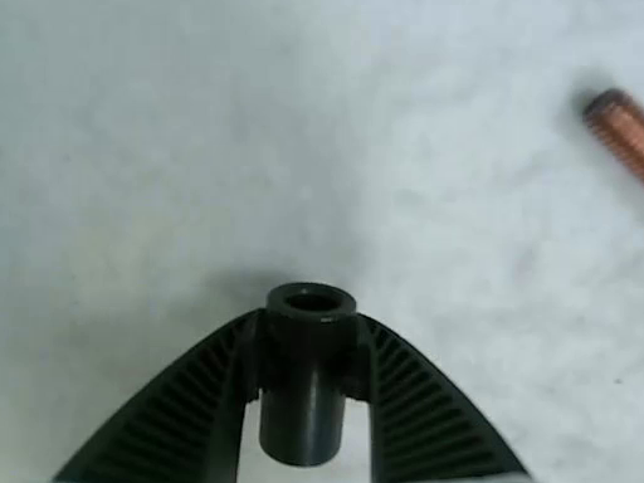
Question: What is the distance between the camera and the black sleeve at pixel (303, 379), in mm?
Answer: 115

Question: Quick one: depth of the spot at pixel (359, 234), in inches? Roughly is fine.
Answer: 5

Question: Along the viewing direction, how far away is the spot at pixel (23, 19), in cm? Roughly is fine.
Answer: 11

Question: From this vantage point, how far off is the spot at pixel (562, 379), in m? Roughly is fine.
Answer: 0.13

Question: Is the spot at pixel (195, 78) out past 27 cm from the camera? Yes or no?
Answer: No

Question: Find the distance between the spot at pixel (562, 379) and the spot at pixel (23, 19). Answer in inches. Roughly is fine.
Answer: 5

